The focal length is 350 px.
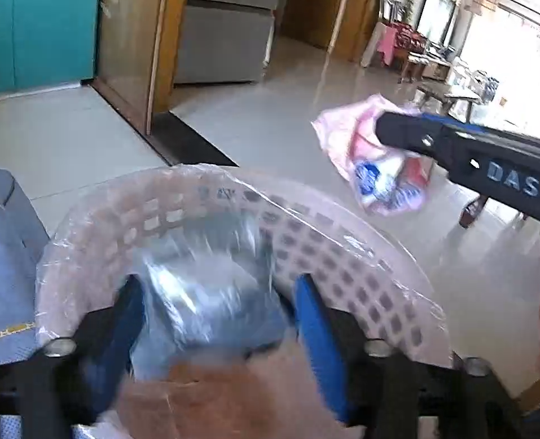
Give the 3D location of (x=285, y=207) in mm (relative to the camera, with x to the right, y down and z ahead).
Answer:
(14, -11, 328)

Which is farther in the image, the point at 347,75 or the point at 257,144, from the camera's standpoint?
the point at 347,75

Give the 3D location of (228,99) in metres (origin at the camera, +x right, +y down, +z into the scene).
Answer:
(-0.220, -0.671, 1.847)

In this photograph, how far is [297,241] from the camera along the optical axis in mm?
339

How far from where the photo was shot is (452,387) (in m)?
0.07

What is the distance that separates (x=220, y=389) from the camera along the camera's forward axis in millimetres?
243

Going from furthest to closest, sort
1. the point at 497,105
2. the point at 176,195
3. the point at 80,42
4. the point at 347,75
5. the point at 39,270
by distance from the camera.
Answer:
the point at 497,105, the point at 347,75, the point at 80,42, the point at 176,195, the point at 39,270

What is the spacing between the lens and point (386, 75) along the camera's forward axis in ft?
12.84

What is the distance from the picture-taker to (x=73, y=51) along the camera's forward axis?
135.1 cm

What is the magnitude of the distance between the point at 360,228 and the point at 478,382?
0.25 meters

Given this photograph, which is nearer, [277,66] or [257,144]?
[257,144]

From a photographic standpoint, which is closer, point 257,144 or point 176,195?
point 176,195

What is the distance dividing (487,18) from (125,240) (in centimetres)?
694.3

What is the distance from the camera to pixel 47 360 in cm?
6.5

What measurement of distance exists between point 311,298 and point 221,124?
154.3cm

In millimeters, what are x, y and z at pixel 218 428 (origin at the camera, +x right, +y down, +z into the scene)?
(-32, 153, 217)

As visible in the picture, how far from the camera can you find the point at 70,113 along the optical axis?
1.28m

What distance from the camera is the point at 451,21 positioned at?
193.59 inches

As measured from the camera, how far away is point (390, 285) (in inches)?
10.93

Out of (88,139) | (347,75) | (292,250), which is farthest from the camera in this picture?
(347,75)

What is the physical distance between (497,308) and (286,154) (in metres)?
1.09

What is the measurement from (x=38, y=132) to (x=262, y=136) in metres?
0.98

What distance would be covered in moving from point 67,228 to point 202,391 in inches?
6.06
